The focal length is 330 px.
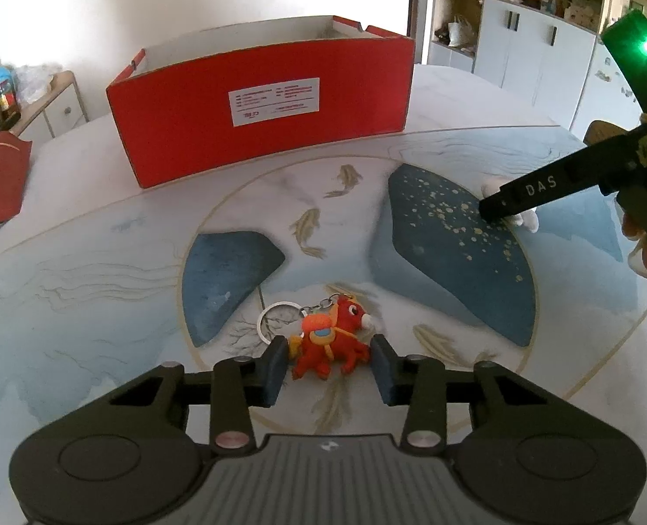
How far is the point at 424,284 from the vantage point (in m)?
0.20

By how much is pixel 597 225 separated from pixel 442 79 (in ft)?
1.25

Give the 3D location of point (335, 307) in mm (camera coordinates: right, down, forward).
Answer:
(6, 23, 167)

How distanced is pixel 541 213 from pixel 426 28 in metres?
3.02

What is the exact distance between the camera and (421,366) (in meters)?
0.10

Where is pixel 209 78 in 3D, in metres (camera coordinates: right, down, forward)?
(-0.091, -0.147, 0.219)

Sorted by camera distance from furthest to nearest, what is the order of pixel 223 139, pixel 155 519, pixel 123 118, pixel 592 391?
pixel 223 139 > pixel 123 118 > pixel 592 391 > pixel 155 519

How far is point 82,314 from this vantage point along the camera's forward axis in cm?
18.2

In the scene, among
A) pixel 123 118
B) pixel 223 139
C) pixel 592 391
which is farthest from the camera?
pixel 223 139

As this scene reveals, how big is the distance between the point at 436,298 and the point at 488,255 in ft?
0.20

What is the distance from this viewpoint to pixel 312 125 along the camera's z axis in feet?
0.95

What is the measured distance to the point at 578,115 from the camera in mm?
1380

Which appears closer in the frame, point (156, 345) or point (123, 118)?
point (156, 345)

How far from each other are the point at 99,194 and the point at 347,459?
0.34 meters

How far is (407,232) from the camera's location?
22.7 cm

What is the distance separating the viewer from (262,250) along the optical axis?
0.22 metres

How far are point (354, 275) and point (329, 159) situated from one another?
5.36 inches

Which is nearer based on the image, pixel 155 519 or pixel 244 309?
pixel 155 519

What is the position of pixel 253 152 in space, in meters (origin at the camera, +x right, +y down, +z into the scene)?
(-0.066, -0.104, 0.290)

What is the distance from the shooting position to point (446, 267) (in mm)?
205

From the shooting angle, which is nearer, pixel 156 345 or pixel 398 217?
pixel 156 345

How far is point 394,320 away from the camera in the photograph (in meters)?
0.18

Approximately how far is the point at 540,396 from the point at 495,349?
10.8cm
